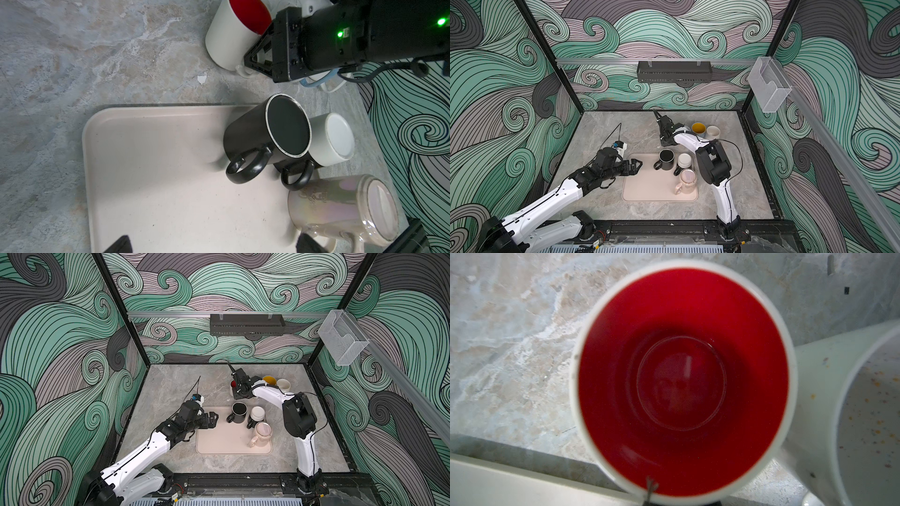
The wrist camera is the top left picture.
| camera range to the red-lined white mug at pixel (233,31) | 25.6 centimeters |
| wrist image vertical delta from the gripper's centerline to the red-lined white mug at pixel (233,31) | up by 10.6 centimeters |
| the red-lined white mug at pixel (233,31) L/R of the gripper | right |
